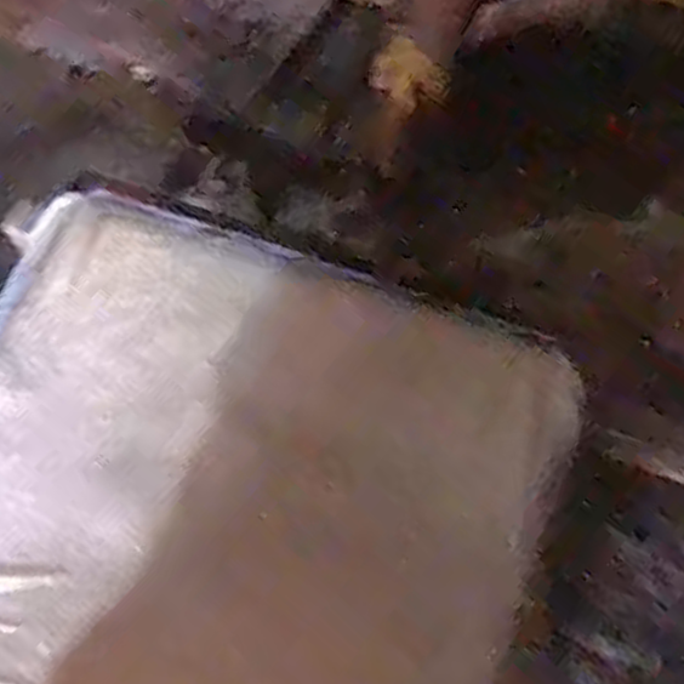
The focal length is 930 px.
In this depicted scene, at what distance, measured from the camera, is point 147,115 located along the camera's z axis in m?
1.282

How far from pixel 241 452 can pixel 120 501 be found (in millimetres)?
118

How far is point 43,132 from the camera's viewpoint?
130.6 cm

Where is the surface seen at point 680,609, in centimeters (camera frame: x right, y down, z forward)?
(46.2, 35.6, 133.5)

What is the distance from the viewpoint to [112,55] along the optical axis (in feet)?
3.988

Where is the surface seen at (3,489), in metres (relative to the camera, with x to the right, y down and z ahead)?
(-0.301, 0.126, 0.847)

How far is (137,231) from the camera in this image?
93.5 centimetres

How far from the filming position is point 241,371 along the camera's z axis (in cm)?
90.0

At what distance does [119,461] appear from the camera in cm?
87.1

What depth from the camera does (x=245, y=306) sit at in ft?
2.992

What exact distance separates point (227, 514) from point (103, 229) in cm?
30.6

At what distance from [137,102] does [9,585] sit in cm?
69.0

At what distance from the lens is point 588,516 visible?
1387mm

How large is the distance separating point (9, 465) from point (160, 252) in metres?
0.241

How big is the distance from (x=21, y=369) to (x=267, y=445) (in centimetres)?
24.3

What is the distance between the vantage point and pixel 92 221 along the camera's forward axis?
0.934 m

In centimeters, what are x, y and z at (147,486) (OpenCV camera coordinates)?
(-17.9, 12.8, 87.6)

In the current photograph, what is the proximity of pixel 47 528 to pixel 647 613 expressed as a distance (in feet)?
2.851
